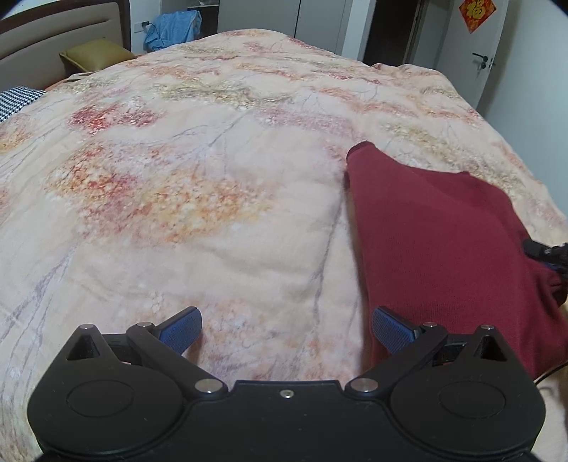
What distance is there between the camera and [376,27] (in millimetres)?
2732

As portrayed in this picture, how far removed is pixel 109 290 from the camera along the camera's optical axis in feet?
0.527

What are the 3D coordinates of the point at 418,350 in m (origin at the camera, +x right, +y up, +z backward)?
(0.043, -0.035, -0.077)

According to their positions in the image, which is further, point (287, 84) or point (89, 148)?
point (287, 84)

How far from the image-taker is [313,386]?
2.39 inches

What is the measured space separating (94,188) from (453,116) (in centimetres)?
84.0

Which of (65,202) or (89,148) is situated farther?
(89,148)

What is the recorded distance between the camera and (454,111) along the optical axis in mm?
637

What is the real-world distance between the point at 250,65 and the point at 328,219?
0.735 metres

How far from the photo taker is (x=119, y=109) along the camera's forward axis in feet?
1.239

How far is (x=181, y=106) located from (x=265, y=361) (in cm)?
42.2

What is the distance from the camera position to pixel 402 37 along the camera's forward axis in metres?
2.771

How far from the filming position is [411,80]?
3.181 feet

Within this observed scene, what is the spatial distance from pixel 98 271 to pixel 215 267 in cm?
9.7

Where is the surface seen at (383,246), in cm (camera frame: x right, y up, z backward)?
(7.4, 0.0, -19.9)

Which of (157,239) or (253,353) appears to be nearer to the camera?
(253,353)

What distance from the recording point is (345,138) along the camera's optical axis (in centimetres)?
37.8
